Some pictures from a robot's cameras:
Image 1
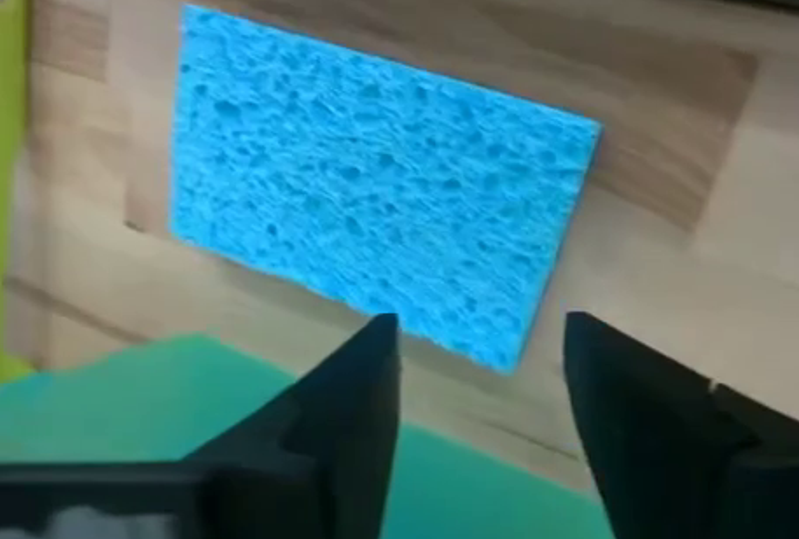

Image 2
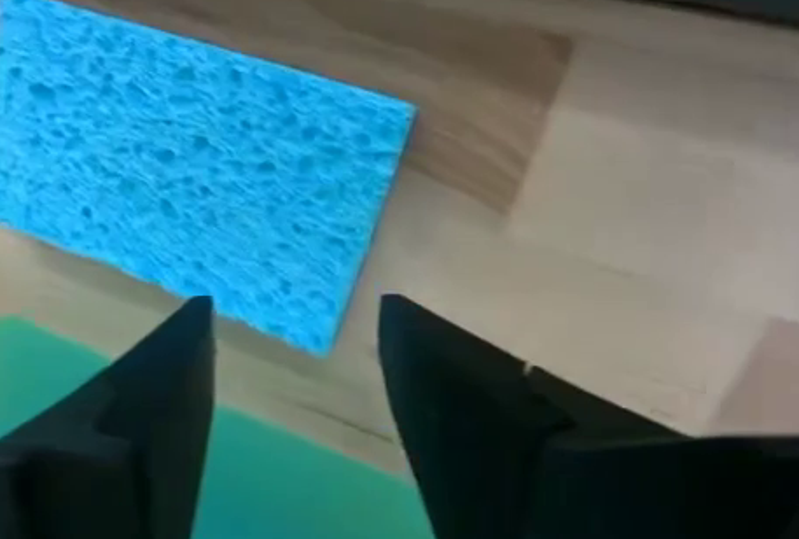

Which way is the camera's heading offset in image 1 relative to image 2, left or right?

left

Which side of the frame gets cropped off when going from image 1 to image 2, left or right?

left

